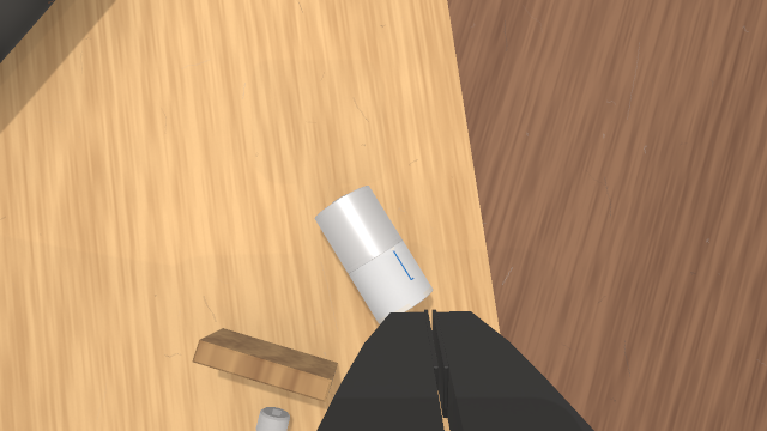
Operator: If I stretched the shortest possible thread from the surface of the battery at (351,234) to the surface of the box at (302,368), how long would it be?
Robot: 2.5 cm
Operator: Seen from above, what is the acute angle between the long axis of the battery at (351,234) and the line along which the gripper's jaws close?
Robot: 59°
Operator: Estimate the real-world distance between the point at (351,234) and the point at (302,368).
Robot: 5.4 cm
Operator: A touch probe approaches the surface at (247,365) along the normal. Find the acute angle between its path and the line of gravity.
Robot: 0°
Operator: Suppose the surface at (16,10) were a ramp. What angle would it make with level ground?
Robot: 88°
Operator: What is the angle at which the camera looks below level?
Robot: 86°
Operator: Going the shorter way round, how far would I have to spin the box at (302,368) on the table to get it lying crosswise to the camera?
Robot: 17°
